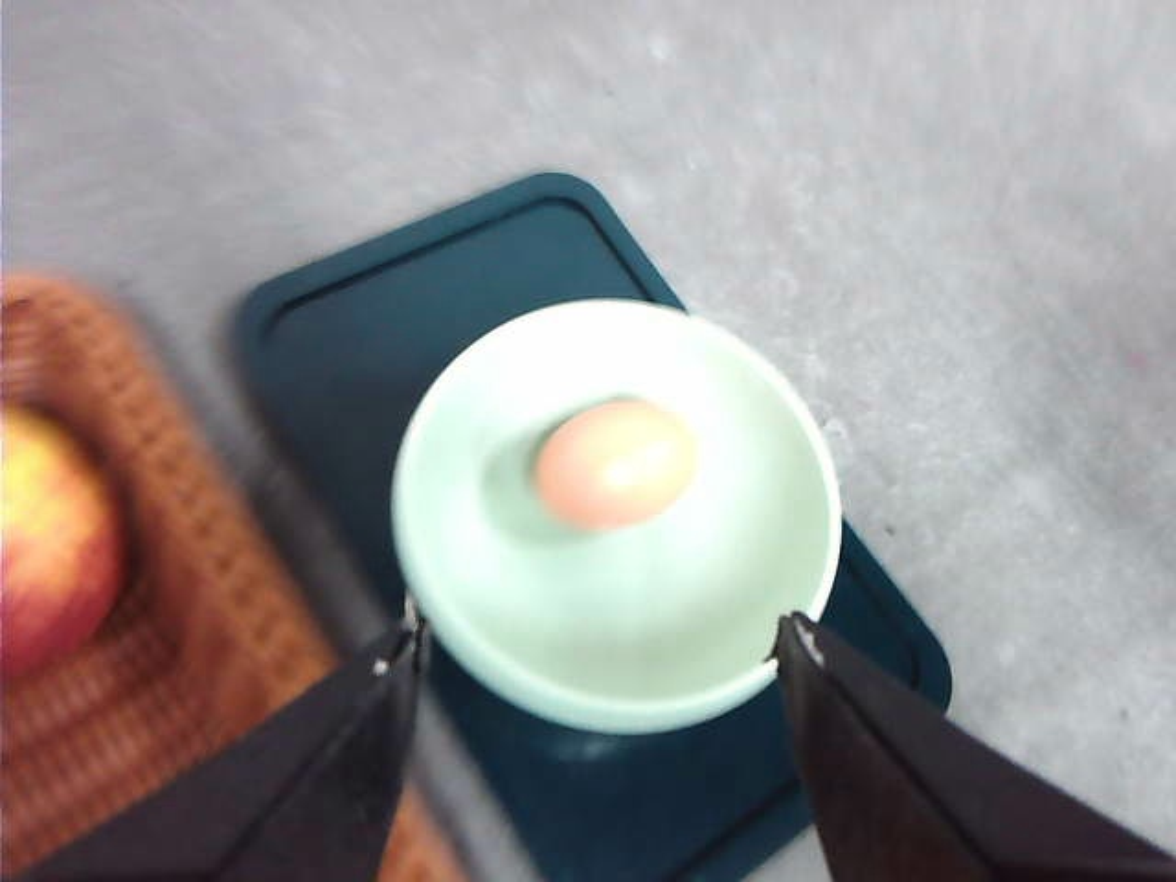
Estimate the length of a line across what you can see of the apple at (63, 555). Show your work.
True span ≈ 6.3 cm
Opposite edges: (63, 429), (63, 653)
Span in pixels = 653 − 429 = 224 px
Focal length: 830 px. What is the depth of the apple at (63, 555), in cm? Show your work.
Depth = focal length × true span ÷ span in pixels = 830 × 6.3 ÷ 224 = 23.3 cm
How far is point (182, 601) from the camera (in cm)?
24.4
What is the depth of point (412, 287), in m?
0.339
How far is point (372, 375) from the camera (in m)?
0.321
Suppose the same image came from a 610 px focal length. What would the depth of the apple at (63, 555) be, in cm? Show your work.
Depth = focal length × true span ÷ span in pixels = 610 × 6.3 ÷ 224 = 17.2 cm
